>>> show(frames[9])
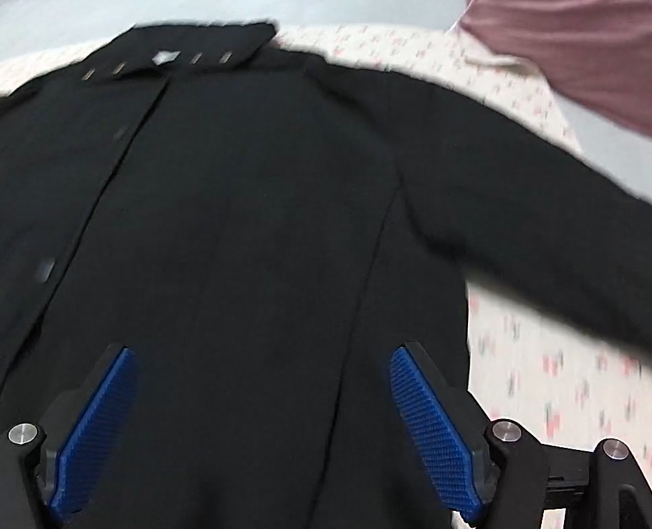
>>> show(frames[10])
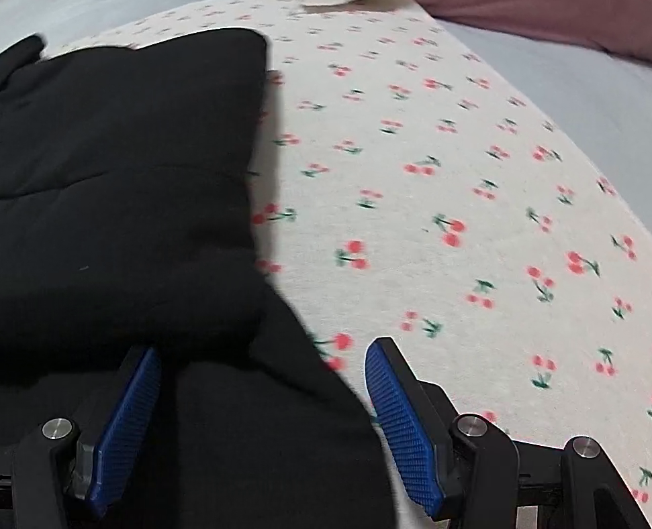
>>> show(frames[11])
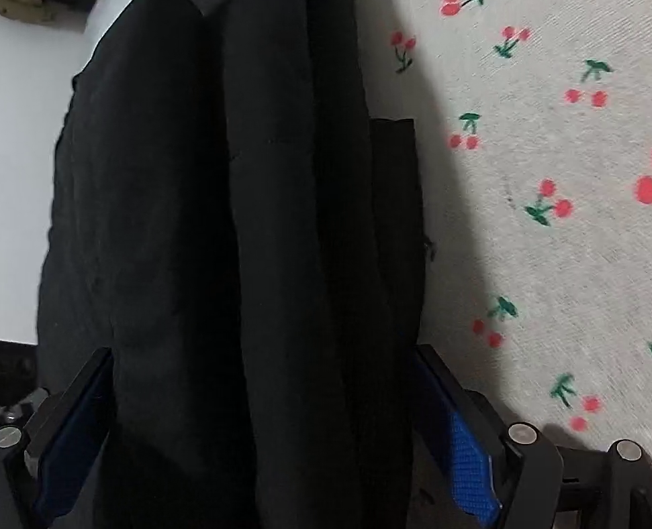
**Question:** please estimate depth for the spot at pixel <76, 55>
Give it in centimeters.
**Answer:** Around 182.5 cm.

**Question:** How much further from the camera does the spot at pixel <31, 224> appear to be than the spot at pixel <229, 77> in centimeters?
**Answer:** Around 136.6 cm.

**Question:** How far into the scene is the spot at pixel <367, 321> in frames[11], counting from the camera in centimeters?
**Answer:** Around 11.3 cm.

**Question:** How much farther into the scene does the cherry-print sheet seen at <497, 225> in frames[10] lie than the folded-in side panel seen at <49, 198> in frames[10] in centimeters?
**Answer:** Around 4.1 cm.

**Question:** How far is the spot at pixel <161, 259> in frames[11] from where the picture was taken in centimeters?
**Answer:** Around 9.8 cm.

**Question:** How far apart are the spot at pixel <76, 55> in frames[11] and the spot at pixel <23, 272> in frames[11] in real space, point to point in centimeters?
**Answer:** Around 131.8 cm.

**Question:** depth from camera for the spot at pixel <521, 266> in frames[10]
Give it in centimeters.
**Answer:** Around 15.9 cm.

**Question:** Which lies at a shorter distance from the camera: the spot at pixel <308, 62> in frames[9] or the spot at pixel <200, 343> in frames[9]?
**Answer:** The spot at pixel <200, 343> in frames[9].

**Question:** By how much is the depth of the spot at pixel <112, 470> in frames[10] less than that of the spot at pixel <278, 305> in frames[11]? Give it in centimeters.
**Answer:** 2.7 cm.

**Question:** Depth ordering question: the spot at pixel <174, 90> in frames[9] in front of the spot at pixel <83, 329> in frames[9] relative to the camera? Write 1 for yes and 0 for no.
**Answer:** 0

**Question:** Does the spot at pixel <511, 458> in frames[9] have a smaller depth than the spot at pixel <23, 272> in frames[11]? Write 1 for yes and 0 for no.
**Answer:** 1

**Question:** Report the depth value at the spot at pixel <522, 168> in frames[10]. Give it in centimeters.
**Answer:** Around 19.7 cm.

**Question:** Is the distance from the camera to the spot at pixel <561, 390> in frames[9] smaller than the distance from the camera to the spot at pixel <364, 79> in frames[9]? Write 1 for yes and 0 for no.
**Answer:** 1

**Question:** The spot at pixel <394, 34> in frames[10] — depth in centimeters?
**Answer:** Around 30.2 cm.

